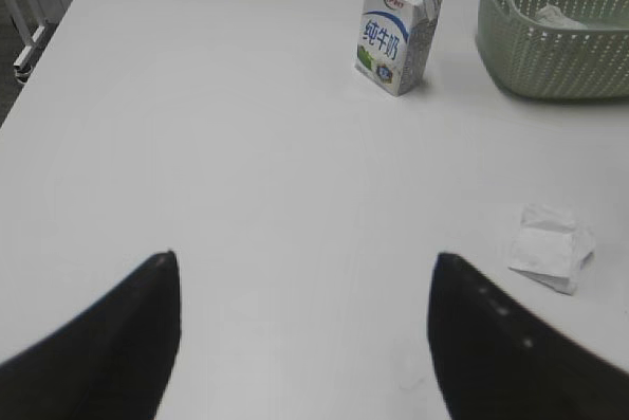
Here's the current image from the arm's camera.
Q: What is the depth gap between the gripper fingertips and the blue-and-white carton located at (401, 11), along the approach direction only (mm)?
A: About 379 millimetres
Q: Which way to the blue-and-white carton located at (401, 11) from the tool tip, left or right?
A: Right
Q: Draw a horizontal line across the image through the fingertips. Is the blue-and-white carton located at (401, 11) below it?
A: No
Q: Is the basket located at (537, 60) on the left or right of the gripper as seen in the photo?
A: Right
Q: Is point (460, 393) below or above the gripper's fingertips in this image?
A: Below
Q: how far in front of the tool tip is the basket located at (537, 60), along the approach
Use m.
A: About 0.369 metres
